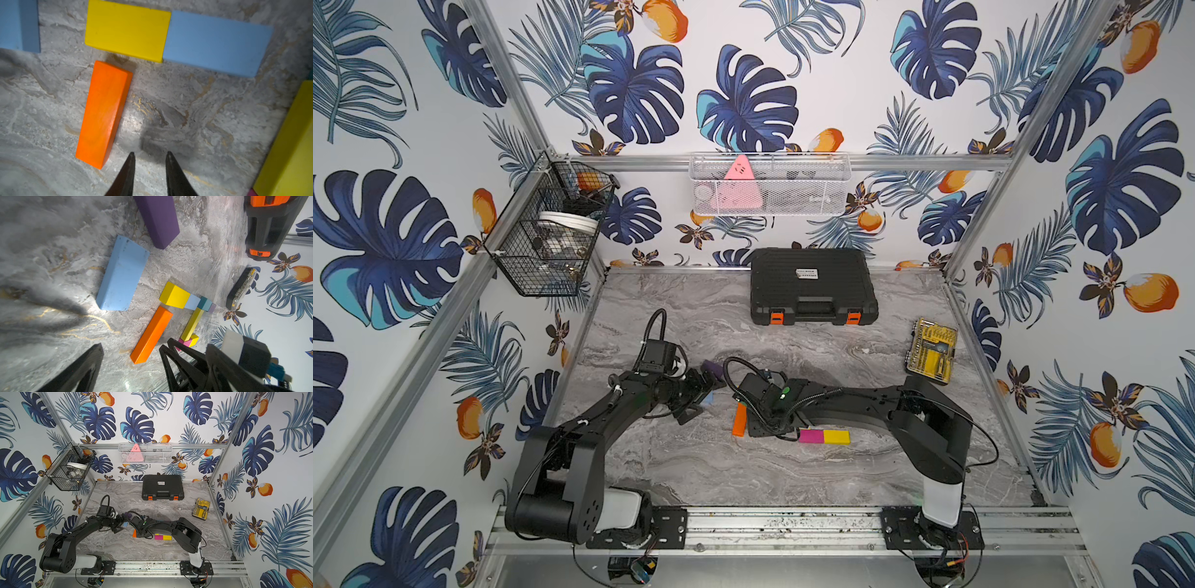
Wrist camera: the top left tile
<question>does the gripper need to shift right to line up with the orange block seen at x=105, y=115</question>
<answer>No</answer>
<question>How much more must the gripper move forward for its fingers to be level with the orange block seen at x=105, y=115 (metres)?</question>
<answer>About 0.013 metres</answer>
